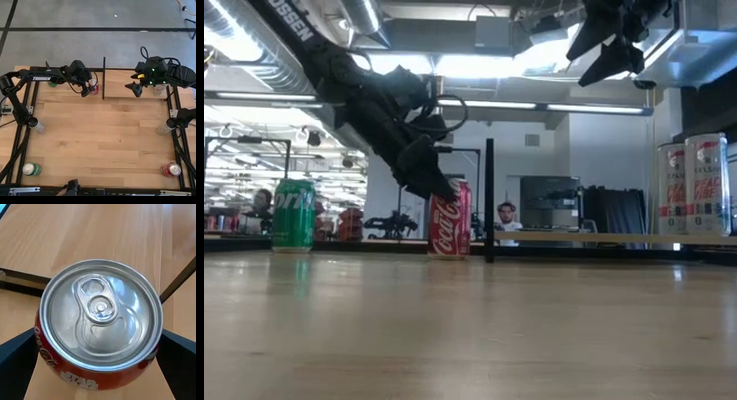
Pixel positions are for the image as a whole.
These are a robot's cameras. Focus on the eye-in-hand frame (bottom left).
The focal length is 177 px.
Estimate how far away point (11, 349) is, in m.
0.075
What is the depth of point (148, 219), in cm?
22.1
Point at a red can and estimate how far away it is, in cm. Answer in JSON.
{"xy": [99, 325], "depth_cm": 7.6}
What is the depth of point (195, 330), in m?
0.201
